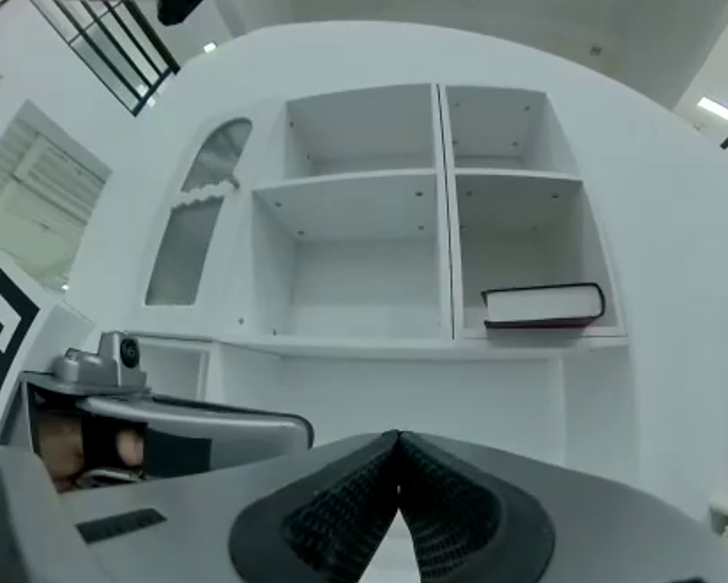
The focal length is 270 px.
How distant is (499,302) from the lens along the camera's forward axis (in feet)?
1.051

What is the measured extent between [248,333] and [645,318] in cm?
95.5

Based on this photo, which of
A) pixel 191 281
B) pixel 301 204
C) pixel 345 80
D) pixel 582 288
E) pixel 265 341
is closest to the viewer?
pixel 582 288

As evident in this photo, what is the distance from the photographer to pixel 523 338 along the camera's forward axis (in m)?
0.332

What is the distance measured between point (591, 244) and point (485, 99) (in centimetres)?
45.0

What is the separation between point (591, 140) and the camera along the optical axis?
658 millimetres

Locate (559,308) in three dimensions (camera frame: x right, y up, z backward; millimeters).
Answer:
(244, -19, -280)

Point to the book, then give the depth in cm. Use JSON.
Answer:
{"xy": [545, 306], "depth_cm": 29.0}

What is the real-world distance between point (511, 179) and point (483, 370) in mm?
407

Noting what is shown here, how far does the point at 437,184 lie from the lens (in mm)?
455

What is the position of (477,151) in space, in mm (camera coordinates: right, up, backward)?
(330, 428, -704)

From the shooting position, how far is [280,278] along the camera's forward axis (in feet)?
2.141

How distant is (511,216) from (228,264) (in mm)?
595

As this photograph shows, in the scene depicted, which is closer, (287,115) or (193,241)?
(193,241)

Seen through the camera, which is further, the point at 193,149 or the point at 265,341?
the point at 193,149

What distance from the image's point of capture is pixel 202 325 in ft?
1.473

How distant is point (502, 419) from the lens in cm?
49.7

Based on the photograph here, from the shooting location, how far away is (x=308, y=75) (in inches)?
40.89
